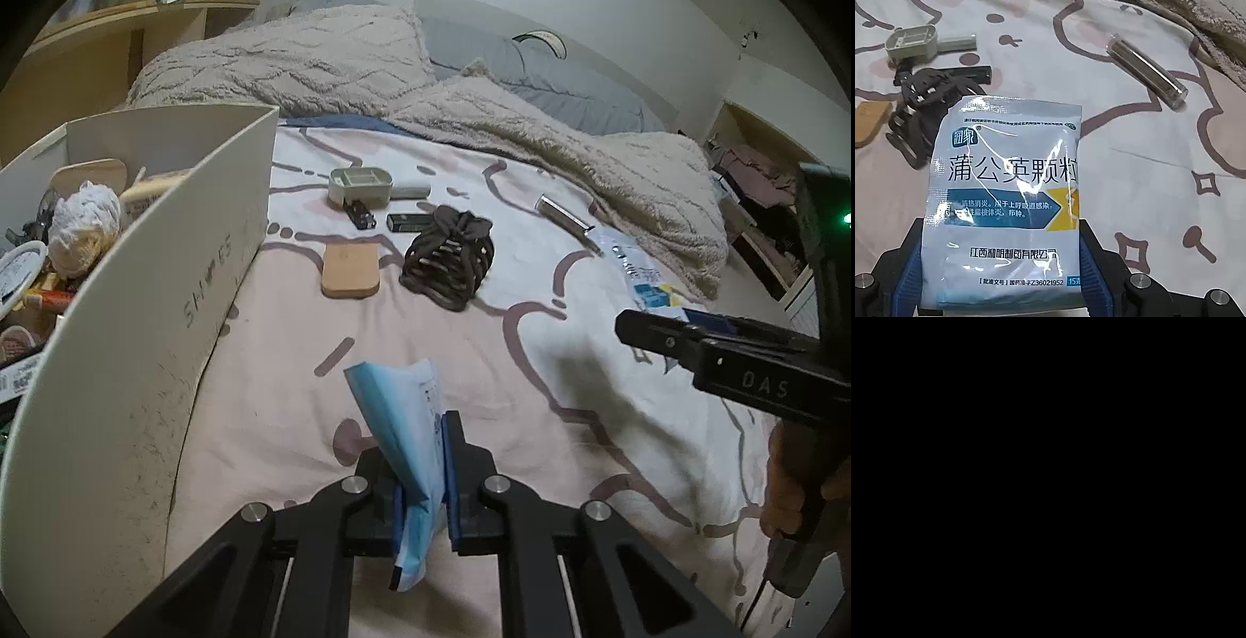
distance from camera to the spot at (945, 54)?
11.9 in.
closer one? the spot at (975, 7) / the spot at (882, 300)
The spot at (882, 300).
Is the spot at (995, 64) located more distant from the camera compared to the spot at (868, 290)? Yes or no?
Yes.
the depth at the spot at (1088, 160)?
9.1 in.
Report the depth value at the spot at (1000, 221).
4.1 in.
